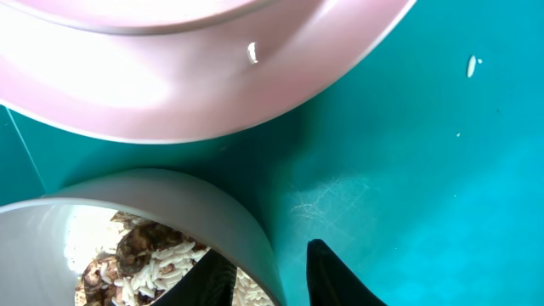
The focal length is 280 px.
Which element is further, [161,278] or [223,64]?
[161,278]

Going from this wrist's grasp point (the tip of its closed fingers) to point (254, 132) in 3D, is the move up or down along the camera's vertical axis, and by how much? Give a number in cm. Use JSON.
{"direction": "up", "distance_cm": 4.2}

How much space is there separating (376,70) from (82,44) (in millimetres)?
100

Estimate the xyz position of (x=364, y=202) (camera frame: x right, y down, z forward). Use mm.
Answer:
(39, 21, 118)

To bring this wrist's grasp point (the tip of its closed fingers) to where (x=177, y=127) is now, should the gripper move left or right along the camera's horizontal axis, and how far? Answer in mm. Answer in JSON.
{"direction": "left", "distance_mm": 31}

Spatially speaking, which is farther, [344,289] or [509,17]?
[509,17]

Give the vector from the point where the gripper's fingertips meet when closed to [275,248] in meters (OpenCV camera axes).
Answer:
(0.002, 0.011, 0.034)

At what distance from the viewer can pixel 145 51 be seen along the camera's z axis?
89mm

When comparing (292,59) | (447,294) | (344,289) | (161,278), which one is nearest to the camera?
(344,289)

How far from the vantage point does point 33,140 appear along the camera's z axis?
11.8 cm

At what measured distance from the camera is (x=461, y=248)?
0.407ft

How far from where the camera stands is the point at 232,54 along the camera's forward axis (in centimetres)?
8.9

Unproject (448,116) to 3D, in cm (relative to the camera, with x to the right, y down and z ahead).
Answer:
(6.6, -1.4, 10.4)

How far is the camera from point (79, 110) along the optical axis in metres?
0.092

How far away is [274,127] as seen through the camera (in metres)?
0.109

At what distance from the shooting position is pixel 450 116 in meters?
0.104

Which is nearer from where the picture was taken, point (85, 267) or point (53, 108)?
point (53, 108)

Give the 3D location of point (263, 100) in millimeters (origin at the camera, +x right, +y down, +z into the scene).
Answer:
(-3, -17, 87)

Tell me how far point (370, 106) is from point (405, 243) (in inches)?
2.61

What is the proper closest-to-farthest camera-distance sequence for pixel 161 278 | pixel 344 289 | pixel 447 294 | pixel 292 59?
pixel 344 289 → pixel 292 59 → pixel 161 278 → pixel 447 294

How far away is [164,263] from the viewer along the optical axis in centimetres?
11.0

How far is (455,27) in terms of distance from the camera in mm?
93

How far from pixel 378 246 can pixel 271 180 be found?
5.9 centimetres

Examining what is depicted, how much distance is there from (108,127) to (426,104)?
0.372ft

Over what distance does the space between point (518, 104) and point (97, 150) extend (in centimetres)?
16.8

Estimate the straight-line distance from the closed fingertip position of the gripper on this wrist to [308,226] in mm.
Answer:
34

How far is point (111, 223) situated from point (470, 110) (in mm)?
147
